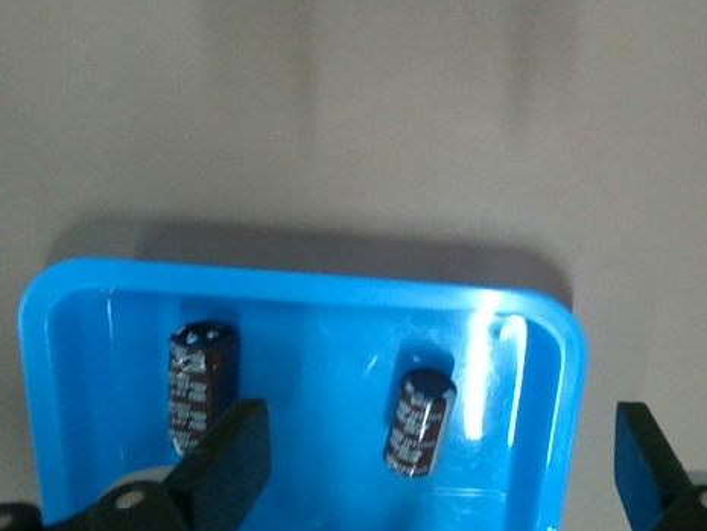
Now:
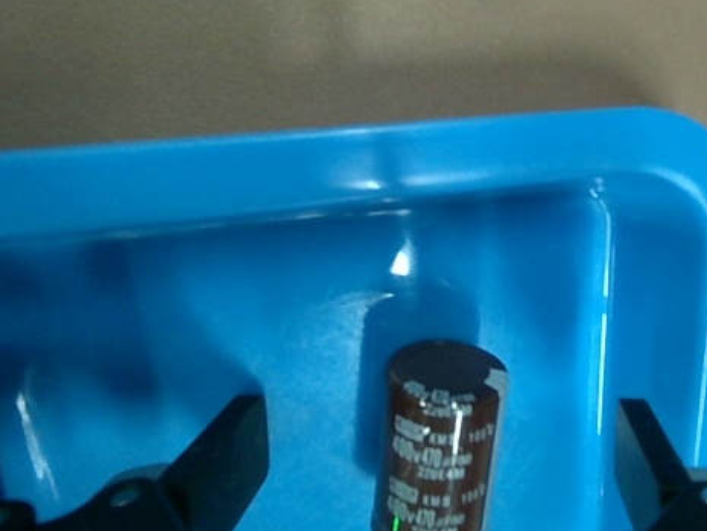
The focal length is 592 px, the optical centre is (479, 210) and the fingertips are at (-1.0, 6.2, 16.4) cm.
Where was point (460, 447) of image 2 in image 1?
[425, 421]
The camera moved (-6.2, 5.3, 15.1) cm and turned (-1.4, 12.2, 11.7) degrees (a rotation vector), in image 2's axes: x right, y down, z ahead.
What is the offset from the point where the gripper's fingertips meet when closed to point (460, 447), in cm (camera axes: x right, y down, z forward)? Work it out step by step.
Same point in image 1: (425, 421)
Lens distortion: small
Corrected for the turn = (425, 421) rotated by (1.4, -12.2, -11.7) degrees = (340, 432)
Shift in x = 340 − 460 = -120 px
Pixels from centre = 340 − 479 = -139 px
Depth = (focal length × move right − pixels from centre × move ahead) / shift = (592 × (-6.2) − (-139) × 15.1) / (-120) = (-3670.4 − (-2098.9)) / (-120) = -1571.5 / (-120) = 13.1 cm
Right of the camera = (x − centre x) × depth / focal length = (460 − 479) × 13.1 / 592 = -0.4 cm
Down from the camera = (y − centre y) × depth / focal length = (447 − 210) × 13.1 / 592 = 5.2 cm
Offset = (right, down, depth) − fingertips = (-0.4, 5.2, 13.1) − (-1.0, 6.2, 16.4) = (0.6, -1.0, -3.3) cm
Would the fingertips close on that exact spot? maybe
